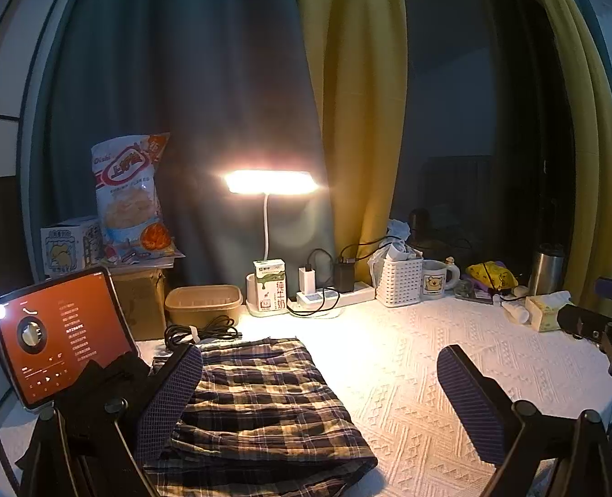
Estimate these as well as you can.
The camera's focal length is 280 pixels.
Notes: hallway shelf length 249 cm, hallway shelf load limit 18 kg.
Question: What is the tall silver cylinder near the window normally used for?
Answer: It is normally used to carry drinks and keep them hot or cold.

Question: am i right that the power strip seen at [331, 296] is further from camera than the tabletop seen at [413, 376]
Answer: Yes.

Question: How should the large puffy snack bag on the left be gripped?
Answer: Gently, without crushing it

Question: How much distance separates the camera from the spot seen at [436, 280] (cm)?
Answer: 63.8 cm.

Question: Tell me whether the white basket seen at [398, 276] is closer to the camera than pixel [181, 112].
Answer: No.

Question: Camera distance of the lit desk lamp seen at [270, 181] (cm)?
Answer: 50.4 cm.

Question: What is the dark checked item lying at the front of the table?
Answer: A piece of plaid fabric

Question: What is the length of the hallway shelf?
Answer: 249 cm

